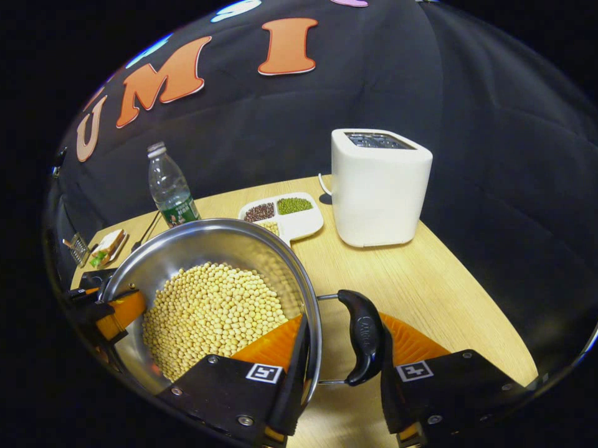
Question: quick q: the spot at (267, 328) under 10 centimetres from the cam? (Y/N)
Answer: N.

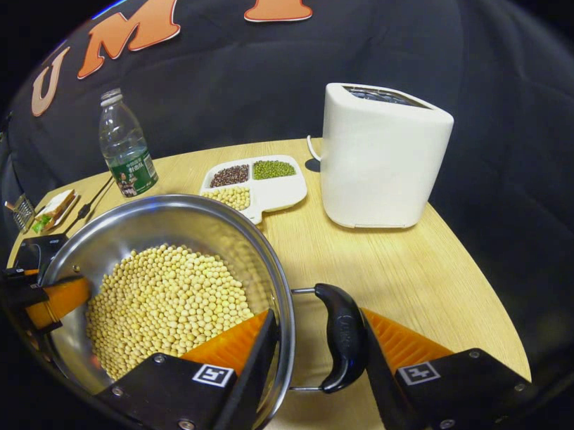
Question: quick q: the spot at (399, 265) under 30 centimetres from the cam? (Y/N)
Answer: Y.

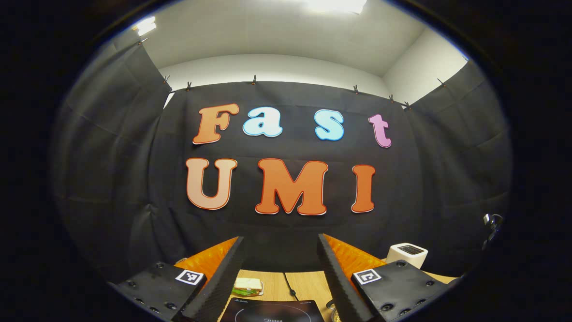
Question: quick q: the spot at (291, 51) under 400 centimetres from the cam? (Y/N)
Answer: Y.

